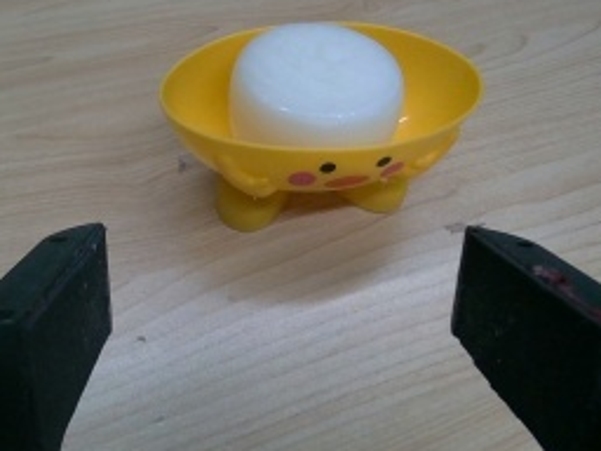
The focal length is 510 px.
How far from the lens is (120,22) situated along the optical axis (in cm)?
29.5

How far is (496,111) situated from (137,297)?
0.22 m

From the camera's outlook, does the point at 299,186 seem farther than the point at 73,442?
Yes

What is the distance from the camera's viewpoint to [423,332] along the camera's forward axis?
206 mm

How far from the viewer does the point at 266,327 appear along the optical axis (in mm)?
195

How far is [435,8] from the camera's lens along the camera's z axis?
1.146 ft

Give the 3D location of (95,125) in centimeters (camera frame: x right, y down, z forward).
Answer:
(-10.2, -5.0, 24.3)

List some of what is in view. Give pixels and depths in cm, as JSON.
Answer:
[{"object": "yellow duck-faced bowl", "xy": [322, 144], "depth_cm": 18.2}]

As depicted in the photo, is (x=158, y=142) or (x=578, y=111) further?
(x=578, y=111)

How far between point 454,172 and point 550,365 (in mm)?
190

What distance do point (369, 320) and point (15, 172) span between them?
169 millimetres

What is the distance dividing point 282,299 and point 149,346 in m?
0.06

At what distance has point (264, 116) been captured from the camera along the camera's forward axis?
0.594 feet

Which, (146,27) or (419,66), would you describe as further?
(146,27)

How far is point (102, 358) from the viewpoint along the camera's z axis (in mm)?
177

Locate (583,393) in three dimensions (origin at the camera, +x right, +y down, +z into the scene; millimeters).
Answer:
(38, 23, 75)

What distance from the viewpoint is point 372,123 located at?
0.19 metres

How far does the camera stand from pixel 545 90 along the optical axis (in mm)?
311
